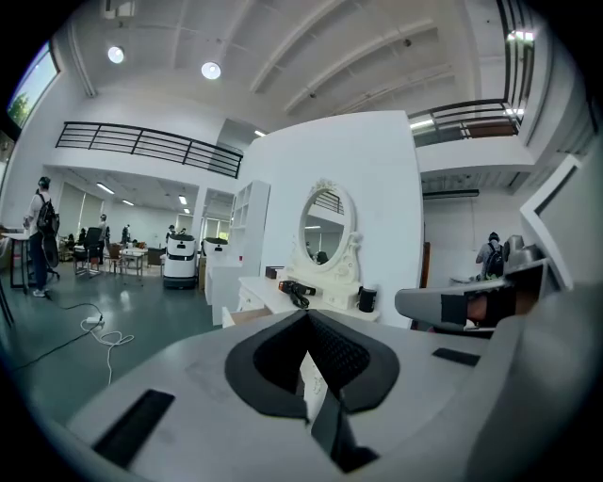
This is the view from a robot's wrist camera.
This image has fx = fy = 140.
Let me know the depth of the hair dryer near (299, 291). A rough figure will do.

819 mm.

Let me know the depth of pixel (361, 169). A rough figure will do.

878 mm.

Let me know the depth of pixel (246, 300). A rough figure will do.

923 mm.

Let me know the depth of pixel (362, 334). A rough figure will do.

69 mm.

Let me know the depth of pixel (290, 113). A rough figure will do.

4175 mm.

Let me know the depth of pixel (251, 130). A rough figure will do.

4067 mm.

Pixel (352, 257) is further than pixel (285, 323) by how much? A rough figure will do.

718 mm.

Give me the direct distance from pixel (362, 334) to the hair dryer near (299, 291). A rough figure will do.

793 mm.

